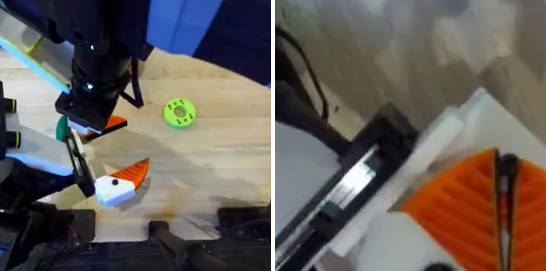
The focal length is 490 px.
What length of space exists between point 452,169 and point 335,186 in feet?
0.140

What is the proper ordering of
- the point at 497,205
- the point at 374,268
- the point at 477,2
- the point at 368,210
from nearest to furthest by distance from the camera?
the point at 374,268
the point at 497,205
the point at 368,210
the point at 477,2

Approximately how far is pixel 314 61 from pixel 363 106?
48mm

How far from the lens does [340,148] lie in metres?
0.197

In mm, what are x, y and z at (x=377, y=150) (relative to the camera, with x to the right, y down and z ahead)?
(-11, 6, 181)

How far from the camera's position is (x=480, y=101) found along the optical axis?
18.8 cm

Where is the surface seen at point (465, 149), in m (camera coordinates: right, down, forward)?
(0.022, 0.005, 0.189)

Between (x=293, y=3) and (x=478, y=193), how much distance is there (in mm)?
255

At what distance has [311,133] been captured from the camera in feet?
0.626

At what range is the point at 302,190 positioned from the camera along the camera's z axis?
6.96 inches

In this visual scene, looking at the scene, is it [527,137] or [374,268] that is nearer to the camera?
[374,268]

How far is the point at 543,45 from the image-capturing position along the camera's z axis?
33.6 centimetres

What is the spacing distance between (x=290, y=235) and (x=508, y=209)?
8.2 centimetres

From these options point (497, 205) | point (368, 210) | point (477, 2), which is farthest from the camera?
point (477, 2)

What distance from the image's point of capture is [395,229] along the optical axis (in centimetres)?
15.3

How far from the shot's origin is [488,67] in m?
0.350

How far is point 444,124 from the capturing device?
0.587 feet

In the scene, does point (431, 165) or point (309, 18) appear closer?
point (431, 165)

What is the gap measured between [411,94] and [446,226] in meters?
0.219

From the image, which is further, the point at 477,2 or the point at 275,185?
the point at 477,2

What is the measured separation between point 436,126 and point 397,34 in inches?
7.56

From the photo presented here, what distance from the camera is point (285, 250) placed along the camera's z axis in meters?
0.192

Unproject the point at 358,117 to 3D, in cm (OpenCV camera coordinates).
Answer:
(-3.9, -1.3, 38.6)
